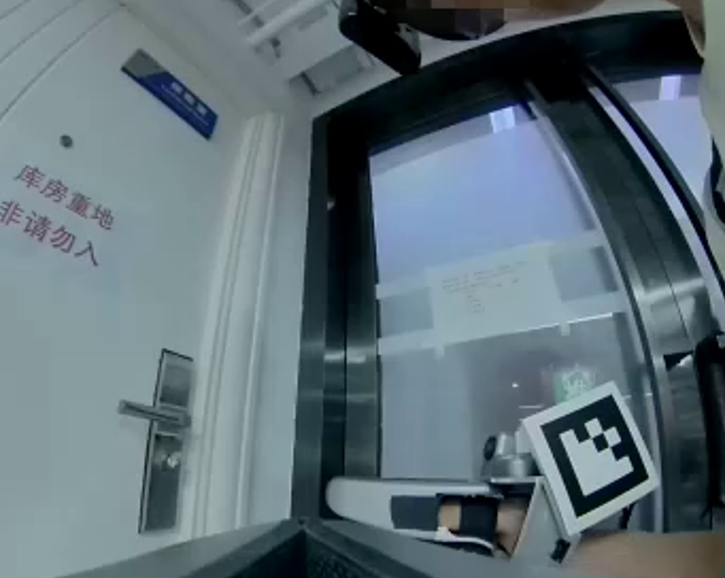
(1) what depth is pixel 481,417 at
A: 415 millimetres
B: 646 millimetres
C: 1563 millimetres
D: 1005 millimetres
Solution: B: 646 millimetres
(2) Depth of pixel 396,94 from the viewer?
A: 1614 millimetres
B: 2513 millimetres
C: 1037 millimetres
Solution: C: 1037 millimetres
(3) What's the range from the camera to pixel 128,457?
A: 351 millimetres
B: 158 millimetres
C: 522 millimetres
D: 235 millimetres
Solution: A: 351 millimetres
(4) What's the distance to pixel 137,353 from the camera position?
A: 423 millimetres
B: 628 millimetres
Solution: A: 423 millimetres
